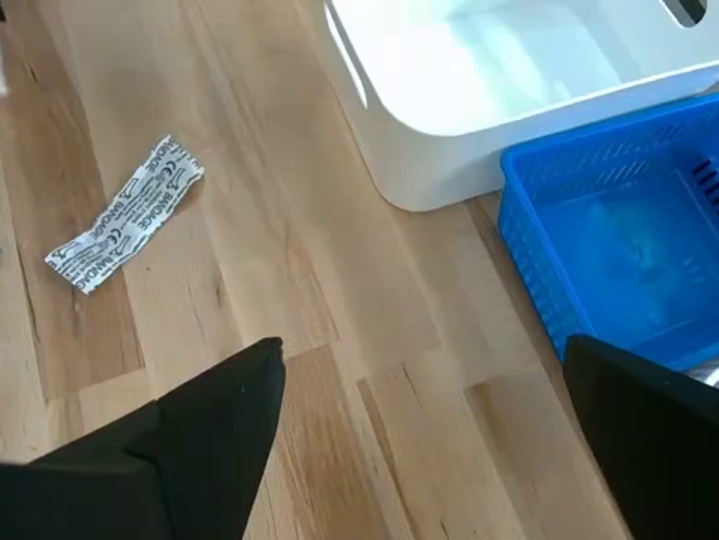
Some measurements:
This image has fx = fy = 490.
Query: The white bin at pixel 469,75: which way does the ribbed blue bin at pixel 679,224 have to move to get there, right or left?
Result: Left.
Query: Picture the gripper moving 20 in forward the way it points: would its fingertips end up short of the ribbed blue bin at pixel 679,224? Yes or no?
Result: No.
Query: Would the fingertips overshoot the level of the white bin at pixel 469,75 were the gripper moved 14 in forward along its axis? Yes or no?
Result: Yes.
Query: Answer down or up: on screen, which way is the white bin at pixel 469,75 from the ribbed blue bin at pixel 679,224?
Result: Up.
